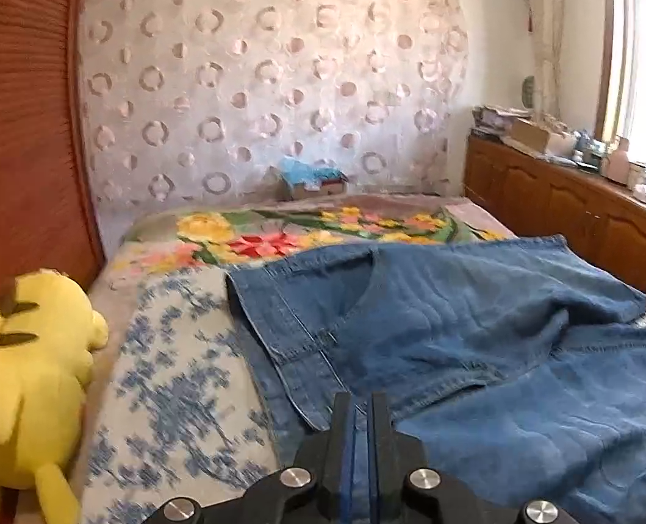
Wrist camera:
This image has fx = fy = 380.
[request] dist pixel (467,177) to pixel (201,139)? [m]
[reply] Straight line: 1.687 m.
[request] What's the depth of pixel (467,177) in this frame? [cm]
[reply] About 236.1 cm.
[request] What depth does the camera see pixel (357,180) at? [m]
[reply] Pixel (357,180) sits about 2.309 m away.
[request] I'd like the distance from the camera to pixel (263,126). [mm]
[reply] 2072 mm.
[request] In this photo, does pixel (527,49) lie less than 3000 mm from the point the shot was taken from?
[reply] Yep
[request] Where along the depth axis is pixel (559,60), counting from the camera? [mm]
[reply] Maybe 1803 mm.
